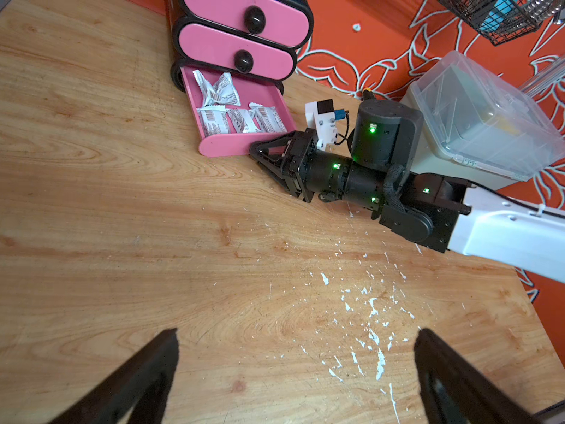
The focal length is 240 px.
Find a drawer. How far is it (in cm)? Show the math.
Location: (206, 45)
Edges: (174, 34), (293, 70)
Size in the image = sqrt((293 - 174)**2 + (70 - 34)**2) = 124 px
Actual size ~ 18.8 cm
Distance = focal length * actual size / size in the image = 240 * 18.8 / 124 = 36.4 cm
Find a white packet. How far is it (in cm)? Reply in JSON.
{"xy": [220, 93], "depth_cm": 39.9}
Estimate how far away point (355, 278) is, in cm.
39.7
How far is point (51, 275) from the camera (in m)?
0.234
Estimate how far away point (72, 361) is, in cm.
21.6
